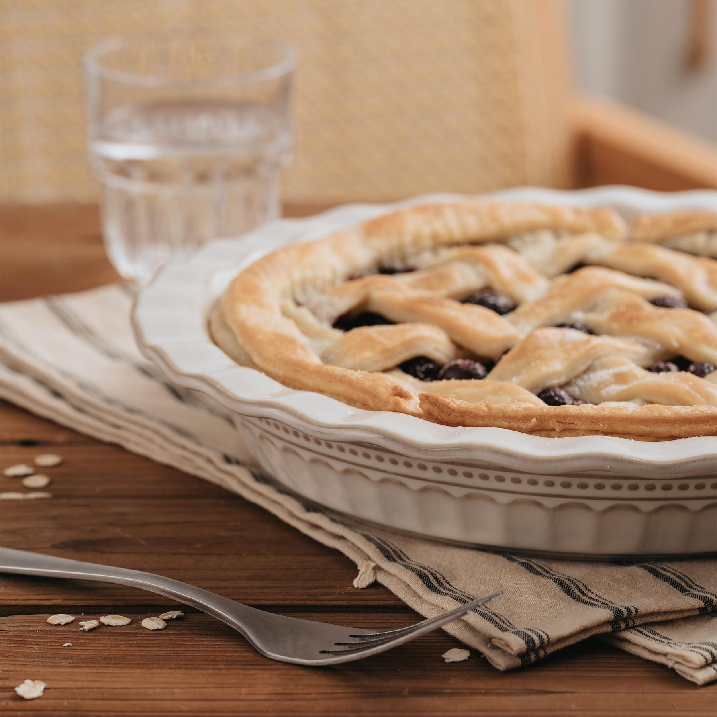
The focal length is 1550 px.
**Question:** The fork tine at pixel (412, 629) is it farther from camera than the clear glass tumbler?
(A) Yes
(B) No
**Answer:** B

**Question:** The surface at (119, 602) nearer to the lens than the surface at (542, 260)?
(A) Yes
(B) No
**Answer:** A

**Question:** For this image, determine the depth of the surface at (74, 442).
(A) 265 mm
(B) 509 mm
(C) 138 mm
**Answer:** B

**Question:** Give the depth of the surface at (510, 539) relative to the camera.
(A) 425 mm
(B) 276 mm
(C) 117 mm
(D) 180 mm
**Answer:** A

